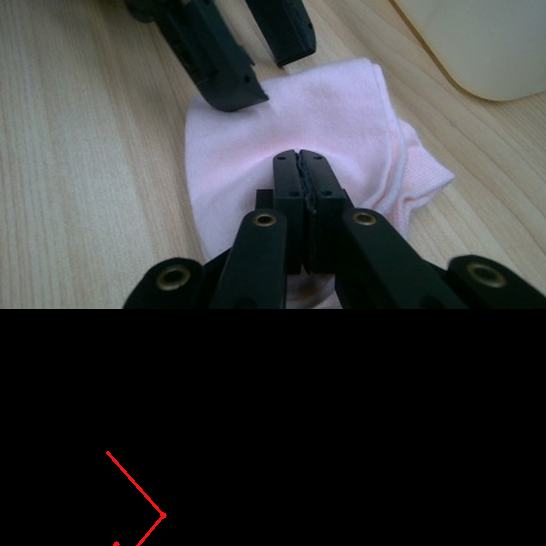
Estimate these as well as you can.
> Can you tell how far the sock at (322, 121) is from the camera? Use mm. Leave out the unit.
103
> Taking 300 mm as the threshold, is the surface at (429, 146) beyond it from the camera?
no
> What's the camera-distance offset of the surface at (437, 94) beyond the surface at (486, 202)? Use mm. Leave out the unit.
25
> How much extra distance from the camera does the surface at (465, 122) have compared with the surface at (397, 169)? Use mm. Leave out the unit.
50
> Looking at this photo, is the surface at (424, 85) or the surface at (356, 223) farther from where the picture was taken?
surface at (424, 85)
